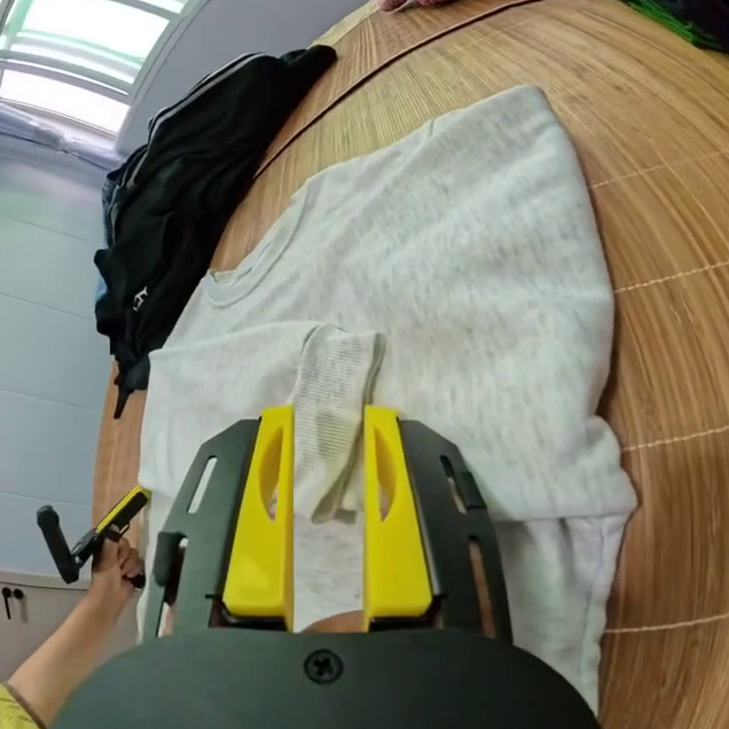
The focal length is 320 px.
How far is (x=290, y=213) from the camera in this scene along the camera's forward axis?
0.358m

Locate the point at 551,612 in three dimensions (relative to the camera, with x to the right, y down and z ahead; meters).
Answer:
(0.070, 0.082, 0.079)

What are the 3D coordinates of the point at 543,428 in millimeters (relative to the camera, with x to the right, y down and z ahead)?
(63, 20, 101)

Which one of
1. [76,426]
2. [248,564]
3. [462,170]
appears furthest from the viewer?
[76,426]

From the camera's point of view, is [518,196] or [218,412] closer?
[518,196]

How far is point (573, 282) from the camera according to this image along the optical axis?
120mm

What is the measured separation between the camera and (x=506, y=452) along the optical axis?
109 millimetres

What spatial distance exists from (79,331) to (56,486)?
1.010m

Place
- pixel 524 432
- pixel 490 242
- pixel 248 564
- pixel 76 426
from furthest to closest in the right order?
pixel 76 426, pixel 490 242, pixel 524 432, pixel 248 564

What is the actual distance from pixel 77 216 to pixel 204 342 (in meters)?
2.472

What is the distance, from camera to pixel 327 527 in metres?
0.181

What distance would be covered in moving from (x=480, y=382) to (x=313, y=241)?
0.790 feet

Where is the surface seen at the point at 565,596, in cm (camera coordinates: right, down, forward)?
(7.3, 7.5, 7.9)

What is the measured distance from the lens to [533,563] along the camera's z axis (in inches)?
3.66

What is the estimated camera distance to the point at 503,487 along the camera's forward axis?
0.106 meters

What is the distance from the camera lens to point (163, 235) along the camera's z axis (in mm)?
558

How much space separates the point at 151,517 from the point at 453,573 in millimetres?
530

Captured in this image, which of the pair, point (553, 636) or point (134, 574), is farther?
point (134, 574)

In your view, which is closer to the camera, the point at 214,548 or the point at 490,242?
the point at 214,548

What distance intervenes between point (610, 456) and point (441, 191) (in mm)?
179

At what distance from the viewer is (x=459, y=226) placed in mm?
169

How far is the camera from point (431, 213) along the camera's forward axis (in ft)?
0.642

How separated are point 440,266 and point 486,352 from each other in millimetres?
59
